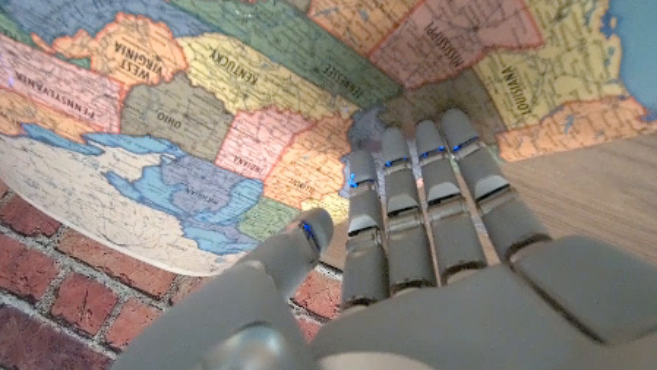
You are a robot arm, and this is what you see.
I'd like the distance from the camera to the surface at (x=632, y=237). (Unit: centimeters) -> 18.3
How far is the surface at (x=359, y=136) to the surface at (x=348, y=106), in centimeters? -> 1.5
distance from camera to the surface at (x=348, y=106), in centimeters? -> 14.7
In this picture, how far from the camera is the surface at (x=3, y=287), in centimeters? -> 48.2
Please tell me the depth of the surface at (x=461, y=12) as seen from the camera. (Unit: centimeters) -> 11.9
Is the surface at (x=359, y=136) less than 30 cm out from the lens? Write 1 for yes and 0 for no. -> 1
